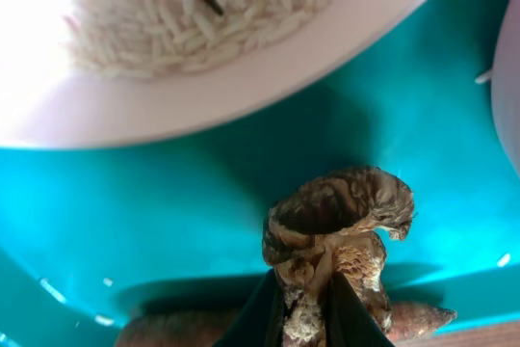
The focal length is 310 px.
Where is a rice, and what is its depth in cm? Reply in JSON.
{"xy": [138, 39], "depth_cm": 6.6}
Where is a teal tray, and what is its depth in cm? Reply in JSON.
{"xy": [141, 215], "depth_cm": 10.1}
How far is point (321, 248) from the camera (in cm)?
8.4
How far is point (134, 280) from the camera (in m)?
0.119
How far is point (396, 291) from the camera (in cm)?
13.0
